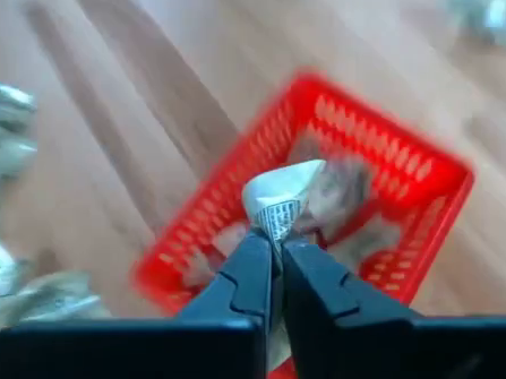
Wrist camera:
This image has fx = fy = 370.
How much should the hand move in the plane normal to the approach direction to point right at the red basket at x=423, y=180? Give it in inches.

Right by 3.8 inches, then down by 0.9 inches.

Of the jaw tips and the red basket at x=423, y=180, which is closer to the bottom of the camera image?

The jaw tips.

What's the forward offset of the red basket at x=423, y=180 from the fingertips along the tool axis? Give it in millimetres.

107 millimetres.

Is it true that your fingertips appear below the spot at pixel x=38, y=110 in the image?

Yes.

